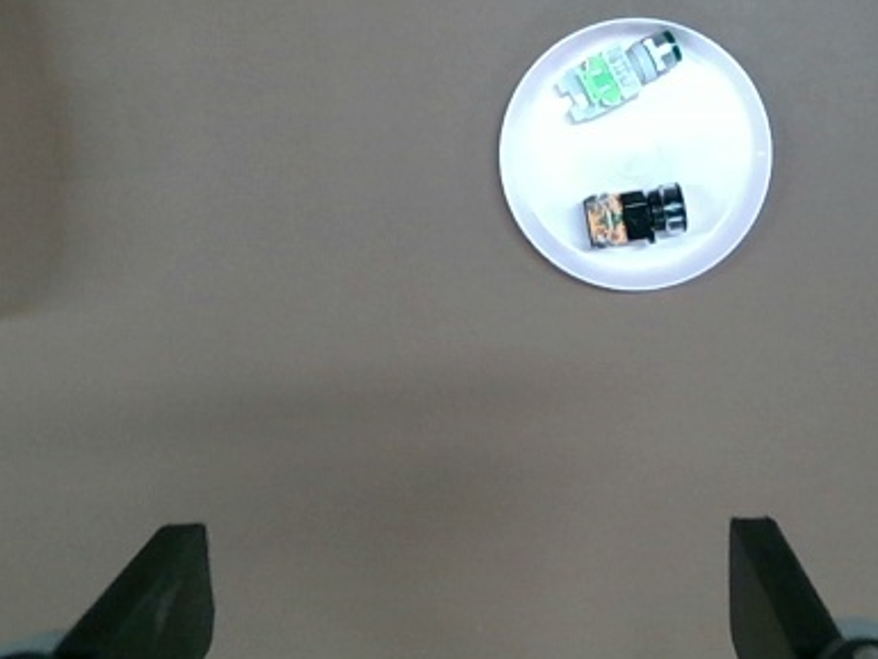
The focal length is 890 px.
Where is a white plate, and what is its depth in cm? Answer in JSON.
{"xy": [696, 131], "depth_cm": 61.0}
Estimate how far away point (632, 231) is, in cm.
59.9
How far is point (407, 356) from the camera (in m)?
0.623
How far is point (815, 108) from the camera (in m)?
0.612
